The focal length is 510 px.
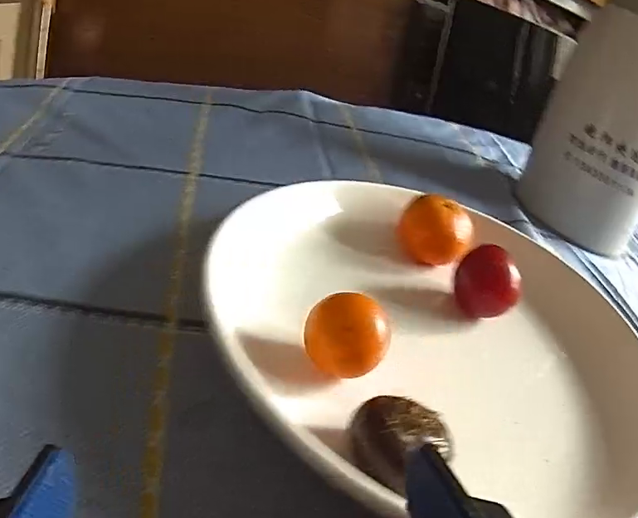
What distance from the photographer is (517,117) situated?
1.202 metres

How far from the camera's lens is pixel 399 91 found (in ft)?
3.889

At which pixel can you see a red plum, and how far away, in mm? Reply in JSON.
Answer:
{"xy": [489, 279], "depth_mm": 271}

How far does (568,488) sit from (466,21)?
111.1cm

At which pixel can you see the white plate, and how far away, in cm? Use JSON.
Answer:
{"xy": [611, 481], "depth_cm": 19.5}

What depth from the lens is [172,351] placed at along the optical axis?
21.7 cm

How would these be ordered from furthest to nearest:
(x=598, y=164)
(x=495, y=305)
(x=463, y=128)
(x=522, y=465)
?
1. (x=463, y=128)
2. (x=598, y=164)
3. (x=495, y=305)
4. (x=522, y=465)

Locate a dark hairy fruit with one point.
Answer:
[400,445]

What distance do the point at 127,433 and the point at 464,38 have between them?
1152 mm

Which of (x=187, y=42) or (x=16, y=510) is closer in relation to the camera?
(x=16, y=510)

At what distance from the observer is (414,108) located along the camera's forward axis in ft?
3.971

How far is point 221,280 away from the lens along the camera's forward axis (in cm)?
21.2

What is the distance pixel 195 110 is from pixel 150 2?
677 millimetres

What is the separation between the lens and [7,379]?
178 mm

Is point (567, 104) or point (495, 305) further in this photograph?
point (567, 104)

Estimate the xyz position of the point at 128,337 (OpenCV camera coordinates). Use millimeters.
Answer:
(-86, 35, 218)

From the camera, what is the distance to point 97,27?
3.133 ft

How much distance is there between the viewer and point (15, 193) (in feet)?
0.955

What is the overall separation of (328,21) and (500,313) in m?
0.985

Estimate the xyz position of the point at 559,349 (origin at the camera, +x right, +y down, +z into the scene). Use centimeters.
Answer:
(15.0, 5.1, 28.7)
